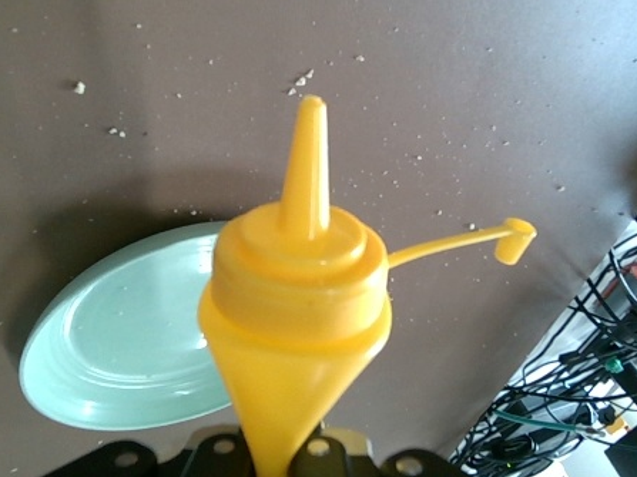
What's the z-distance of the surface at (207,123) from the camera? about 261 mm
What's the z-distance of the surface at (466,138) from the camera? about 353 mm
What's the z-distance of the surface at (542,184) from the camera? about 435 mm
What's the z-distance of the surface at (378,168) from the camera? about 339 mm
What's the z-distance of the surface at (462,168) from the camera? about 375 mm
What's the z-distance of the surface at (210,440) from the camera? about 124 mm
